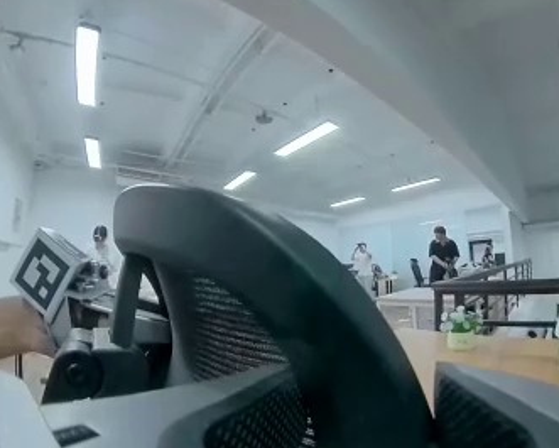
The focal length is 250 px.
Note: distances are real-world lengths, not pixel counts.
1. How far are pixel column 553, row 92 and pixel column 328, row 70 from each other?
3.25 m
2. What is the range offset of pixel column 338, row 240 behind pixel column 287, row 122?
2.54 m
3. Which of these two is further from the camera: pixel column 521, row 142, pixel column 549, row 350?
pixel column 521, row 142
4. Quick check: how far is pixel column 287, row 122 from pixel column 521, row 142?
4.40 m
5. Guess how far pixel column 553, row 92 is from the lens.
1.98 m
